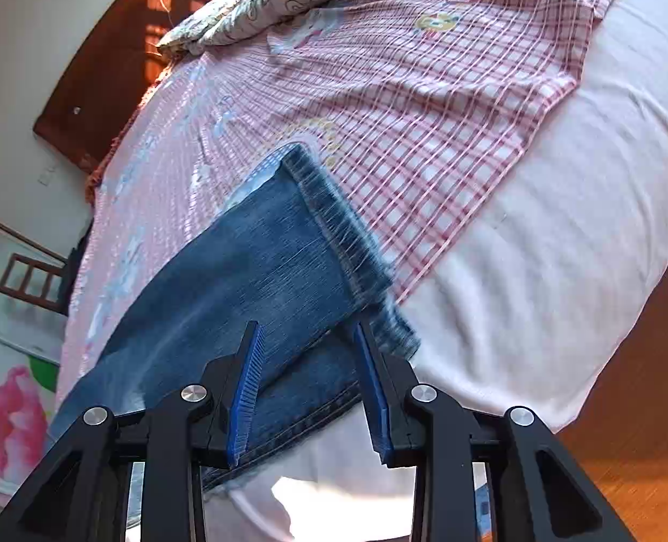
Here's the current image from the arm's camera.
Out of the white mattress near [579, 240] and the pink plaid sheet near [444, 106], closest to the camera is the white mattress.
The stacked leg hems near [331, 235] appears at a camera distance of 19 centimeters.
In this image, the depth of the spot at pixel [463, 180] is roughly 15 centimeters.
